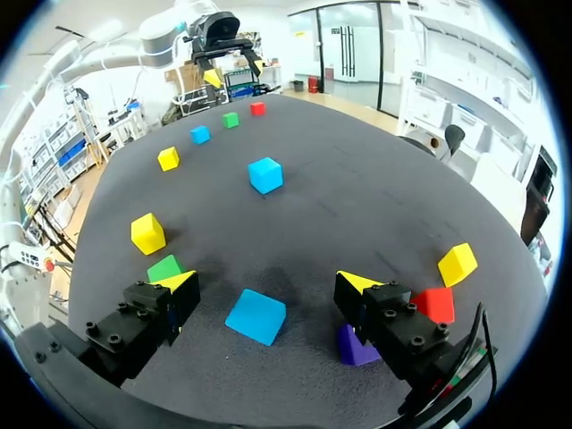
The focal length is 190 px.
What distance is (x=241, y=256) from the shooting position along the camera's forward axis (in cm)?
17.2

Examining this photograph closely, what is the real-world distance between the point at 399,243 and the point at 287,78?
16.998 ft

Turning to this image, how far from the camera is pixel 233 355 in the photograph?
107 mm

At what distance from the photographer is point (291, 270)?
157 mm

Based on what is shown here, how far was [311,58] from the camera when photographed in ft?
11.413

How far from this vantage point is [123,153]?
44.2 centimetres

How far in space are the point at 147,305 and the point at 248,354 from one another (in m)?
0.092

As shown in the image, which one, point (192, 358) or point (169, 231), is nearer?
point (192, 358)

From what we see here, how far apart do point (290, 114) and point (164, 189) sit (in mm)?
356

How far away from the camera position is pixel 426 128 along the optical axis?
92.0 cm

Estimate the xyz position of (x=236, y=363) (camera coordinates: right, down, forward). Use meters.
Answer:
(-0.027, 0.115, 0.102)

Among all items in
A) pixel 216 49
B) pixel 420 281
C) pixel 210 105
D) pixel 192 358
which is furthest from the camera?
pixel 210 105

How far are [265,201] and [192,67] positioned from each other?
13.165 ft

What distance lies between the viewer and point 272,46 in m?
3.378

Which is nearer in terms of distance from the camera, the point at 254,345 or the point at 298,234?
the point at 254,345

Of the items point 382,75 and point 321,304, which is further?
point 382,75

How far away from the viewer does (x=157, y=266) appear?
0.436 feet

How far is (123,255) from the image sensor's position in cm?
17.8

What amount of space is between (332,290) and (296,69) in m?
5.490

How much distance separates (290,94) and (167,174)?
14.348 ft

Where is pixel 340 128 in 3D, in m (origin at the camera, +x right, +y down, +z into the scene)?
(0.146, -0.173, 0.369)

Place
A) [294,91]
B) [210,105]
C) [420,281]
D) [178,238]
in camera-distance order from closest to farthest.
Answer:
1. [420,281]
2. [178,238]
3. [210,105]
4. [294,91]

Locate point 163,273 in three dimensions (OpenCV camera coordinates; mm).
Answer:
(-89, 53, 128)
